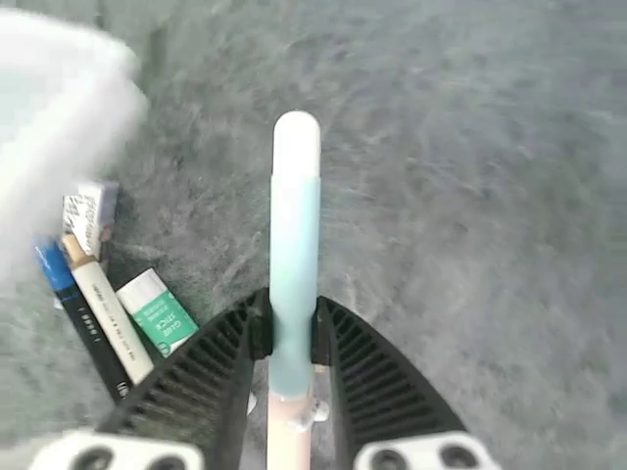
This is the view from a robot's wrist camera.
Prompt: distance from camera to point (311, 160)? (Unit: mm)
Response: Roughly 127mm.

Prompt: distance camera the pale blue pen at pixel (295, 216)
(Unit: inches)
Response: Roughly 4.9in.

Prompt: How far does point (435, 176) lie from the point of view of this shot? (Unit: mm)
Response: Roughly 205mm.

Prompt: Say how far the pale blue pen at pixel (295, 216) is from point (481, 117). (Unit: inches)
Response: Roughly 4.8in.

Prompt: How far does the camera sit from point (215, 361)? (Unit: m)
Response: Roughly 0.101m.

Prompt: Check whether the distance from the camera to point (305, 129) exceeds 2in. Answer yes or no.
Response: Yes.

